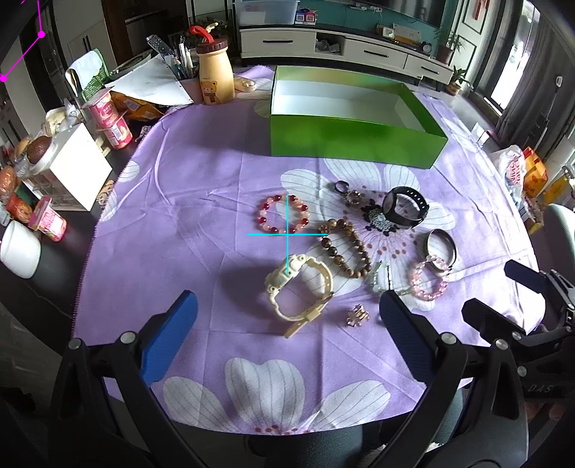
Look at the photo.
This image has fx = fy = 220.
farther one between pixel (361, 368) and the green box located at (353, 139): The green box located at (353, 139).
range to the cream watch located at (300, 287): 0.222 m.
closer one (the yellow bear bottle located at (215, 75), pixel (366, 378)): Pixel (366, 378).
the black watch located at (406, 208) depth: 0.277 m.
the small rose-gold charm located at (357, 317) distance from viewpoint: 0.196 m.
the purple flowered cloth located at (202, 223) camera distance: 0.253 m.
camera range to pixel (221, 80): 0.354 m.
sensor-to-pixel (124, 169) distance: 0.300 m.
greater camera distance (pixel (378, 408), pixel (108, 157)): Pixel (108, 157).
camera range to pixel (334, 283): 0.225 m.
